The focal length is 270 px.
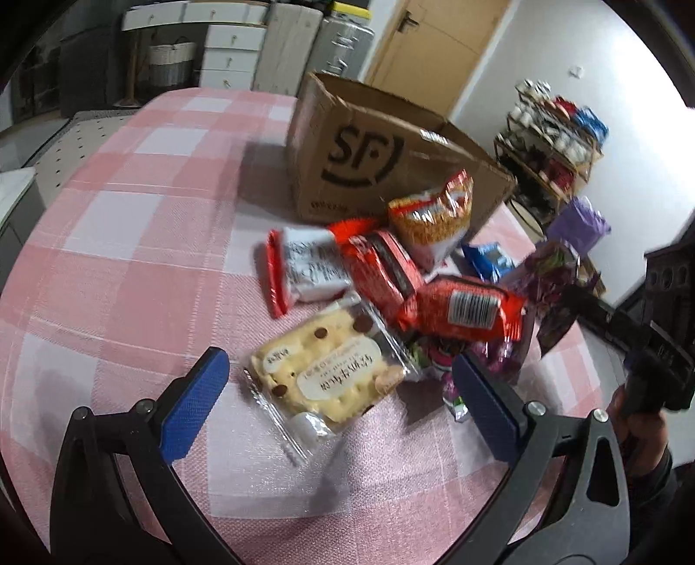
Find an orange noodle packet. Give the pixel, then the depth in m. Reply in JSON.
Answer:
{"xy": [434, 222], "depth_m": 0.202}

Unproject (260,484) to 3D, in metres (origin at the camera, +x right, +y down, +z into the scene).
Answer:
(-0.044, 0.116, 0.114)

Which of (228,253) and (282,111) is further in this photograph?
(282,111)

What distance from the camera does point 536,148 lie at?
5.488 feet

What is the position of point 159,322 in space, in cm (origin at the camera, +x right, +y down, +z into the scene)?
(-12.1, 3.0, 15.2)

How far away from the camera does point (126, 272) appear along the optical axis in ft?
0.531

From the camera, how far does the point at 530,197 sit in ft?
5.859

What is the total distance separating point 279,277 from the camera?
191 millimetres

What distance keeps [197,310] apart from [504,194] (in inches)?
12.71

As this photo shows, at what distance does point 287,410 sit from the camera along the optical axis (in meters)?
0.140

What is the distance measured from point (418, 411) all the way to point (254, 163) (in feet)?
1.040

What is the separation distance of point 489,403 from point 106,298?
0.234 meters

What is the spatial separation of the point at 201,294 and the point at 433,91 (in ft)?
11.733

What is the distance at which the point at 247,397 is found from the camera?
146 mm

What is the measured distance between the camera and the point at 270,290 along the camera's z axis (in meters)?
0.199

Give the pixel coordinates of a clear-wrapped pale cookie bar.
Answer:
(325,369)

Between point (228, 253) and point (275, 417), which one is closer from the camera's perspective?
point (275, 417)

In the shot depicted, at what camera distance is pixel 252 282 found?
7.80 inches

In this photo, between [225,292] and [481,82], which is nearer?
[225,292]
